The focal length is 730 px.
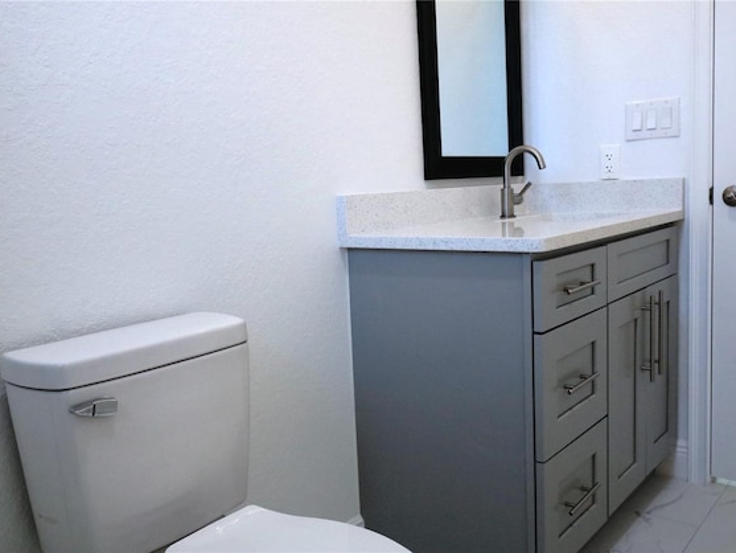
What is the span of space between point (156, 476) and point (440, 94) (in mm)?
1355

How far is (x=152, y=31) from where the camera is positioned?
4.42ft

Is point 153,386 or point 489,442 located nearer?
point 153,386

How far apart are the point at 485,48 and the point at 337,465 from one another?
1.34m

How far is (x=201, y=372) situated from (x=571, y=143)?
160cm

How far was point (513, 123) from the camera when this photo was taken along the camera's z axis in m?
2.41

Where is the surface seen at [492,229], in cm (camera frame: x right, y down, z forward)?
(30, -11, 178)

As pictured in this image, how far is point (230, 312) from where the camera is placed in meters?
1.51

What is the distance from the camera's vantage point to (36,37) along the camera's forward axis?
3.81ft

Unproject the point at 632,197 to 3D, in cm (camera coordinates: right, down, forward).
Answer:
(83, -25, 229)

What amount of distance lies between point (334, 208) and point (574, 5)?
115 cm

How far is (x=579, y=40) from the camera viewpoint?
2.33 meters

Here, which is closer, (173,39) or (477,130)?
(173,39)

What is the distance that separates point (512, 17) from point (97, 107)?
157 centimetres

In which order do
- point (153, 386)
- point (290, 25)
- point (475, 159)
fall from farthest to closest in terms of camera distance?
point (475, 159)
point (290, 25)
point (153, 386)

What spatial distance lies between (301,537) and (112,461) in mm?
320

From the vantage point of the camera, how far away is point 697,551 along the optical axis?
186 cm

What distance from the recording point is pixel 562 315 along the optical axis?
156 cm

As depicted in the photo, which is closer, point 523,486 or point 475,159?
point 523,486

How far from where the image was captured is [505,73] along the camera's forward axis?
2385mm

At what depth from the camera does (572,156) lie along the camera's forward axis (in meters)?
2.38

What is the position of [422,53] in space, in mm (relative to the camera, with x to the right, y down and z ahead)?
(149, -613, 2016)

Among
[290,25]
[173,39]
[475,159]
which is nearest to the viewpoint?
[173,39]
